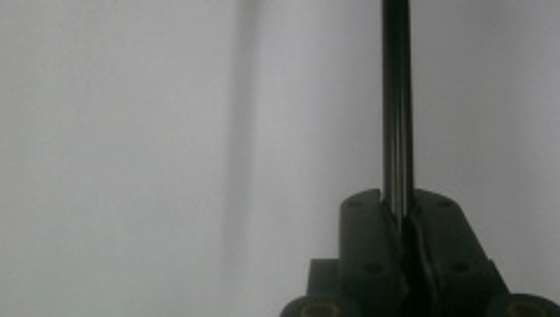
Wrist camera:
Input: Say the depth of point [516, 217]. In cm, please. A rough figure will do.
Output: ~15 cm
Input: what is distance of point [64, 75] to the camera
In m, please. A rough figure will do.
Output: ~0.16 m
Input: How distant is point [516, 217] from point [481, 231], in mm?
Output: ~13 mm
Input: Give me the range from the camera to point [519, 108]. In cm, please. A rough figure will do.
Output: ~16 cm
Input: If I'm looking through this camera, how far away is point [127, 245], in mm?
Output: ~147 mm
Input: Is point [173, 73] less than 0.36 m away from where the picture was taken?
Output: yes
